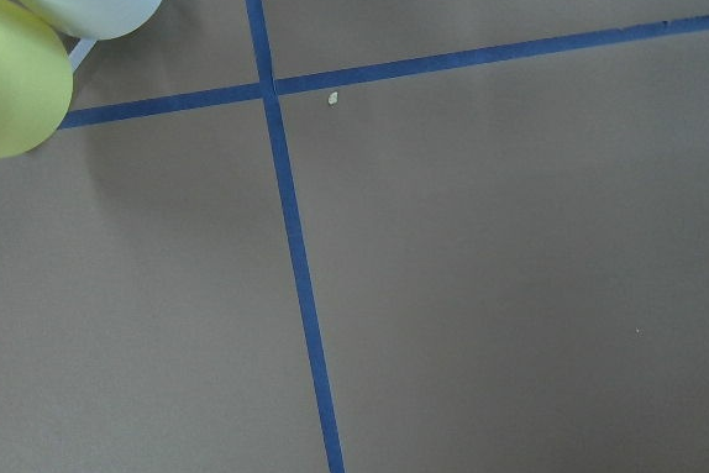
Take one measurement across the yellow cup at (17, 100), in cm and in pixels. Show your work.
True size ≈ 6.6 cm
Opposite edges: (17, 6), (17, 153)
Size in the image = 153 − 6 = 147 px
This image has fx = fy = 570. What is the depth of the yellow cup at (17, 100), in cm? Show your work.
Distance = focal length × true size / size in the image = 570 × 6.6 / 147 = 25.6 cm
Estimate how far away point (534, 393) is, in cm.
39.0
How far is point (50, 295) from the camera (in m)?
0.360
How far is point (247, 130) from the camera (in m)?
0.365
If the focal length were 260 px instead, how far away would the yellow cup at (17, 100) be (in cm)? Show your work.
Distance = focal length × true size / size in the image = 260 × 6.6 / 147 = 11.7 cm
